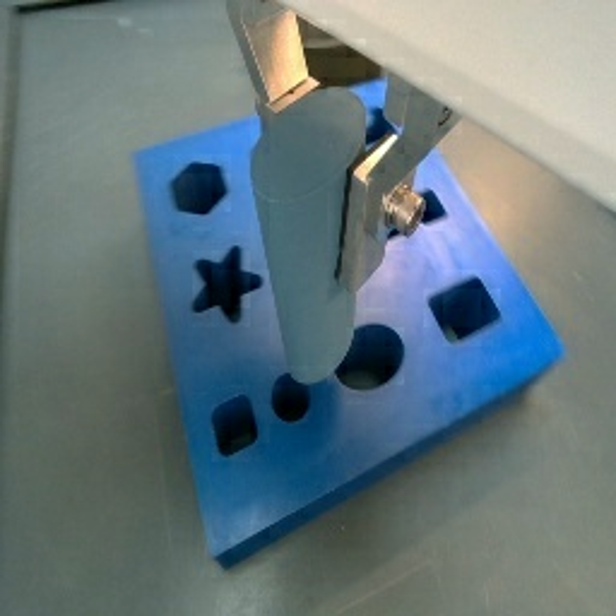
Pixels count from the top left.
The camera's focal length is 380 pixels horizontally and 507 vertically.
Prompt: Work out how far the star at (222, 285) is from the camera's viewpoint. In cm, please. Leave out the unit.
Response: 26.0

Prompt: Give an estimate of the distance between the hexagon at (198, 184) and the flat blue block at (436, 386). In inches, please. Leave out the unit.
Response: 8.2

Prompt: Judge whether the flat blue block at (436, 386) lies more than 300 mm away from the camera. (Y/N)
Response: N

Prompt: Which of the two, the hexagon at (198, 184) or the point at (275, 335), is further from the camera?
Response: hexagon at (198, 184)

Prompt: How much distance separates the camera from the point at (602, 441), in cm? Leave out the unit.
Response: 26.4

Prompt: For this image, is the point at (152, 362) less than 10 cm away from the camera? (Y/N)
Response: N

